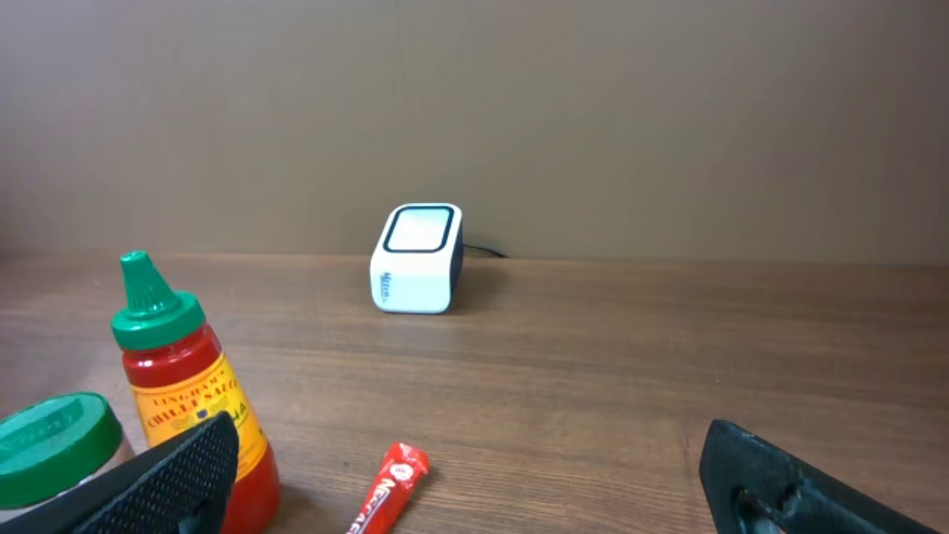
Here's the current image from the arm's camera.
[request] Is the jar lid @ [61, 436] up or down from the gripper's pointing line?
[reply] Down.
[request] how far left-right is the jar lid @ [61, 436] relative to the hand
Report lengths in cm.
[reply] Left by 22.6 centimeters.
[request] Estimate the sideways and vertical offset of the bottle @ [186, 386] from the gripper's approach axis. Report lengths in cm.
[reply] Left by 14.5 centimeters, down by 8.5 centimeters.
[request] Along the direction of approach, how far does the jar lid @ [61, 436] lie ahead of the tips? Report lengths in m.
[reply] Approximately 0.126 meters.
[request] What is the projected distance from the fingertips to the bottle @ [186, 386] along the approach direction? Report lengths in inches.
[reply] Approximately 4.8 inches.
